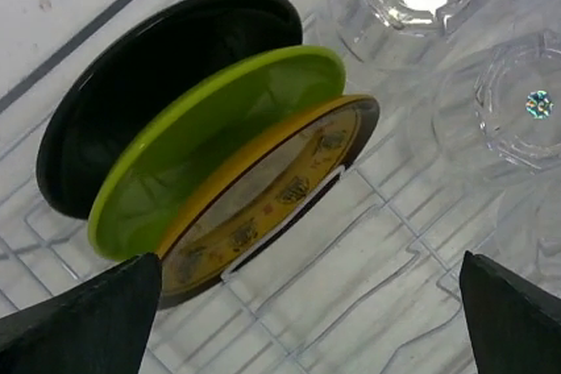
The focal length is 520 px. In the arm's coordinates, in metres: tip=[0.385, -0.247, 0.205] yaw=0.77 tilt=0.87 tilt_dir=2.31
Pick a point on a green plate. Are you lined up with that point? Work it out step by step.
Green plate: pixel (279, 83)
Where the gripper would land if it went straight down: (305, 246)
Gap right in the picture ≈ -0.012 m
Gap up in the picture ≈ 0.077 m
Picture right, in the arm's axes = (cos(yaw), sin(yaw)) = (cos(0.77), sin(0.77)) = (0.718, 0.696)
Picture up, in the arm's axes = (-sin(yaw), cos(yaw)) = (-0.696, 0.718)
Move = gap right × picture right + gap up × picture up = -0.012 × (0.718, 0.696) + 0.077 × (-0.696, 0.718) = (-0.062, 0.047) m
Target = tip + move = (0.385, -0.247) + (-0.062, 0.047) = (0.323, -0.200) m
Length of the move = √((-0.062)² + 0.047²) = 0.078 m
Lined up (within 0.02 m)? 0.078 ≥ 0.02, so no
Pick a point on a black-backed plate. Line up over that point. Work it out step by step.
Black-backed plate: pixel (217, 28)
Where the gripper would land if it went straight down: (305, 246)
Gap right in the picture ≈ -0.036 m
Gap up in the picture ≈ 0.096 m
Picture right, in the arm's axes = (cos(yaw), sin(yaw)) = (cos(0.77), sin(0.77)) = (0.718, 0.696)
Picture up, in the arm's axes = (-sin(yaw), cos(yaw)) = (-0.696, 0.718)
Move = gap right × picture right + gap up × picture up = -0.036 × (0.718, 0.696) + 0.096 × (-0.696, 0.718) = (-0.093, 0.044) m
Target = tip + move = (0.385, -0.247) + (-0.093, 0.044) = (0.292, -0.203) m
Length of the move = √((-0.093)² + 0.044²) = 0.103 m
Lined up before the move (within 0.02 m)? 0.103 ≥ 0.02, so no
